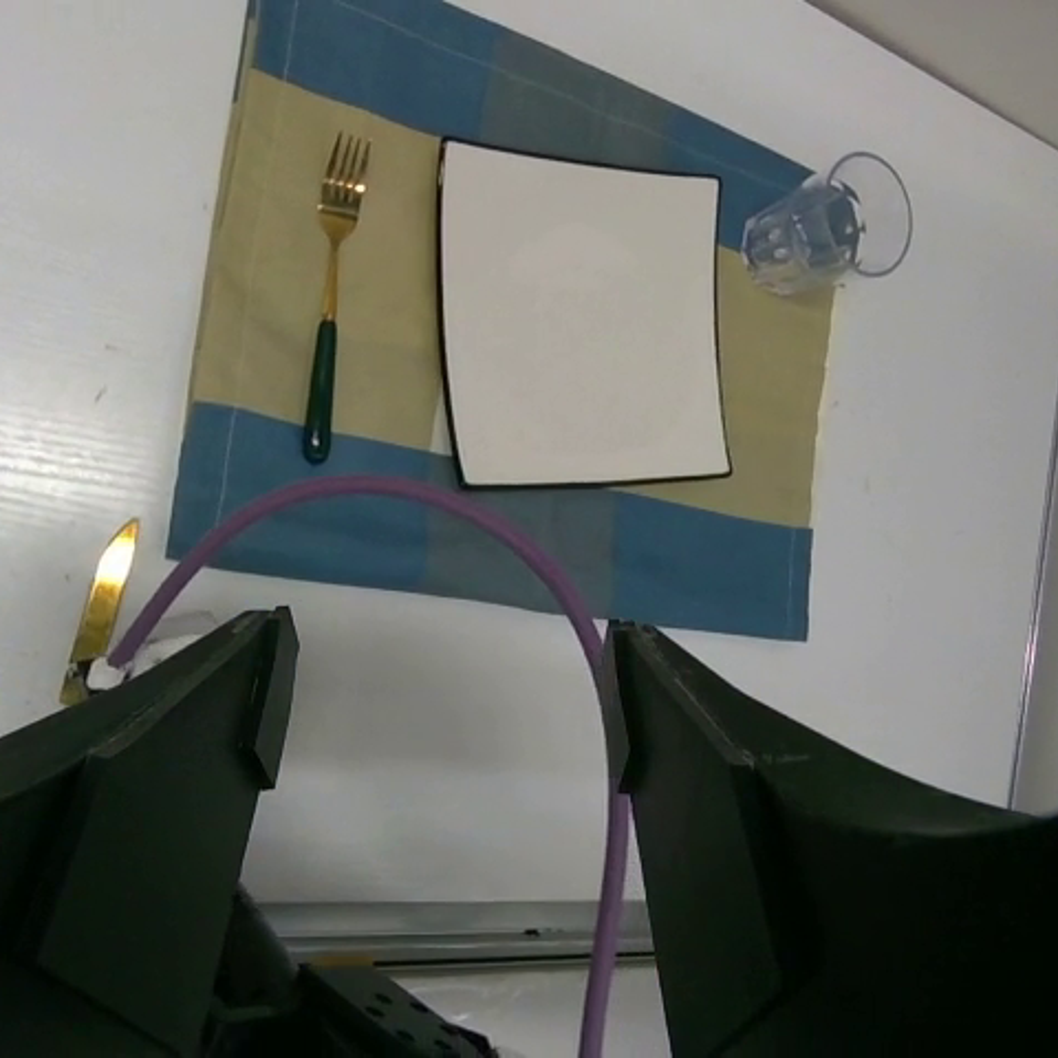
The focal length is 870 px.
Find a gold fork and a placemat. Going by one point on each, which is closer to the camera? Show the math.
Gold fork: at (342, 186), depth ≈ 51.0 cm
Placemat: at (710, 556), depth ≈ 63.0 cm
Compare the depths: 51.0 < 63.0
Closer: gold fork
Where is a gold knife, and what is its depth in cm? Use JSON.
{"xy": [113, 571], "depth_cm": 46.5}
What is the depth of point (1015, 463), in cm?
78.5
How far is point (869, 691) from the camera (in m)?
0.71
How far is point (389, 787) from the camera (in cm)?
53.4
